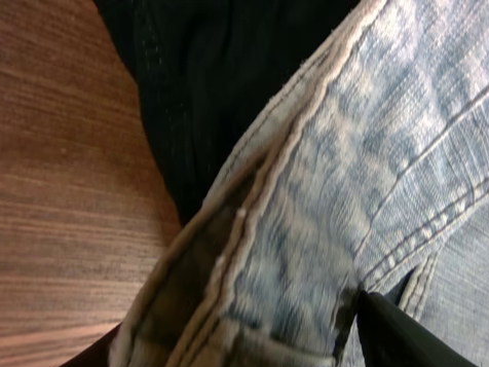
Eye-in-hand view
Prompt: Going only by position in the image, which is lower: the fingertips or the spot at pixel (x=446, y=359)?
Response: the spot at pixel (x=446, y=359)

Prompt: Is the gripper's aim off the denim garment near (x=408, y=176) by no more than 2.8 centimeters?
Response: no

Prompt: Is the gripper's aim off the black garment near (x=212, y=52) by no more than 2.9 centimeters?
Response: no

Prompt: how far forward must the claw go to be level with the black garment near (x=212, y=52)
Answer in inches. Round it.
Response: about 3 inches

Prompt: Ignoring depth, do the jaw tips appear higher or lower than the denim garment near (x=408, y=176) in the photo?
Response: lower

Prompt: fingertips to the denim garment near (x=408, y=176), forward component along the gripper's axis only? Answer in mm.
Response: about 57 millimeters

